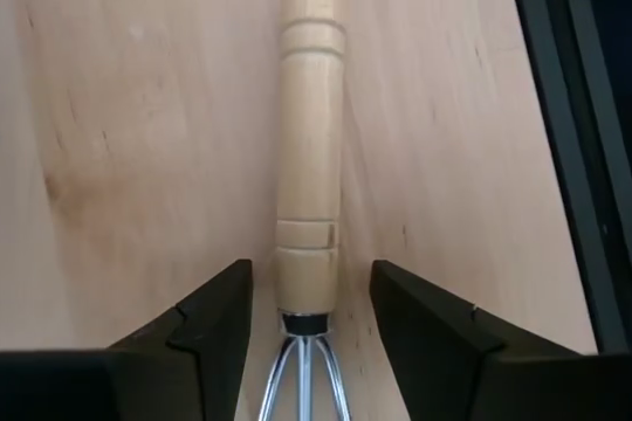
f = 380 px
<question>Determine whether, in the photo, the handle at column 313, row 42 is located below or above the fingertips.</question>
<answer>Above.</answer>
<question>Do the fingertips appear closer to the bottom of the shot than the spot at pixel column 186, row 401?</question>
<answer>No.</answer>
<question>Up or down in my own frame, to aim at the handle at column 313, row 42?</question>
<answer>Up.</answer>
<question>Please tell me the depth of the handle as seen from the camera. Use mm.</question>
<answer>103 mm.</answer>
